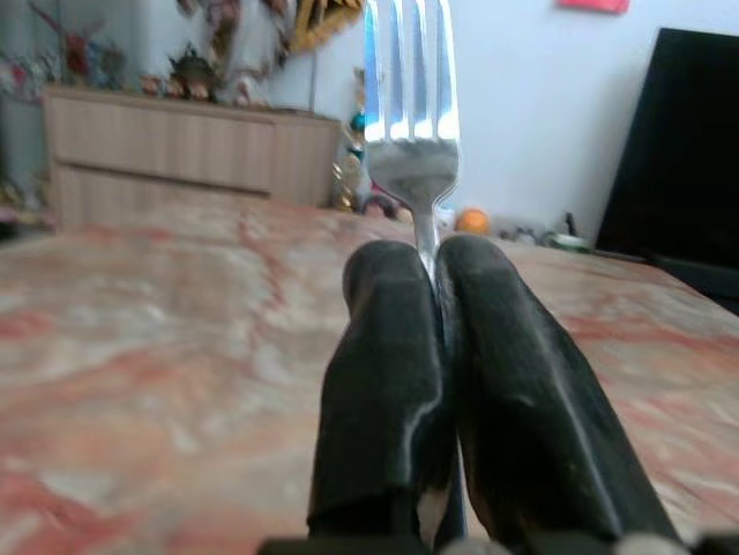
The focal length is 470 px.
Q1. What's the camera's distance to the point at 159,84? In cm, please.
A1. about 104.7 cm

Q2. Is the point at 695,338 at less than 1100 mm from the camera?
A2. yep

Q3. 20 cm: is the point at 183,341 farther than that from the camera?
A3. yep

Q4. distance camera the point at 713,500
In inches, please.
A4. about 10.2 in

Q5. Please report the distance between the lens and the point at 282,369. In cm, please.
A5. about 33.5 cm

